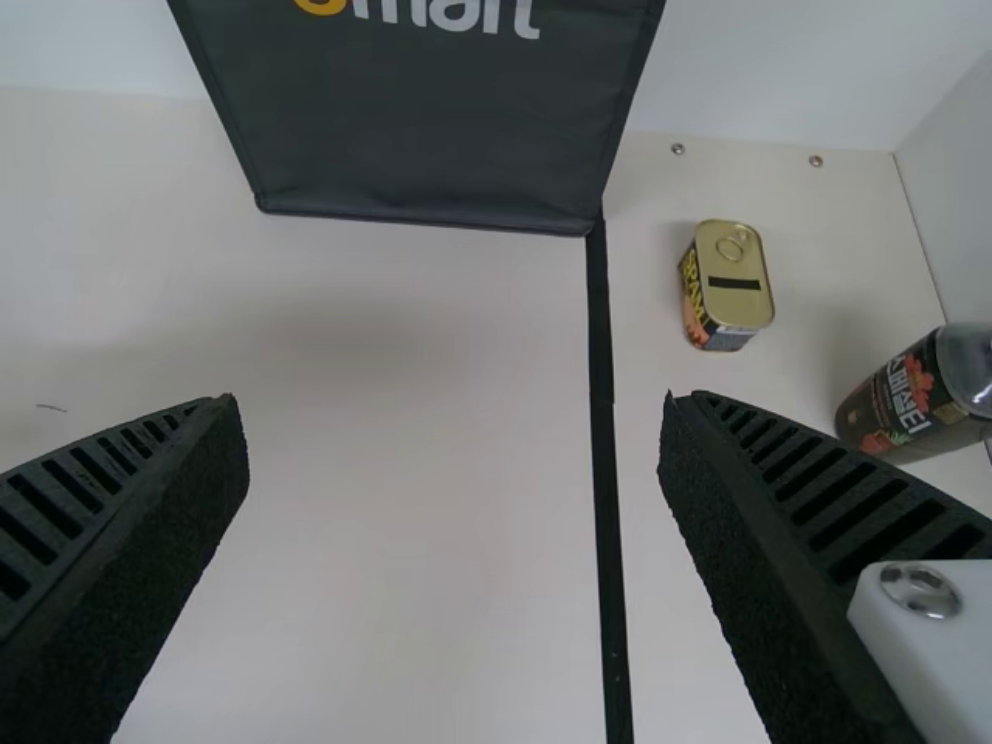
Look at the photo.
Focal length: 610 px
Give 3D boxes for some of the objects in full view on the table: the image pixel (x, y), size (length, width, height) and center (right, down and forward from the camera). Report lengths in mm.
yellow tin can: [727, 292], [106, 61, 46], [183, -65, 497] mm

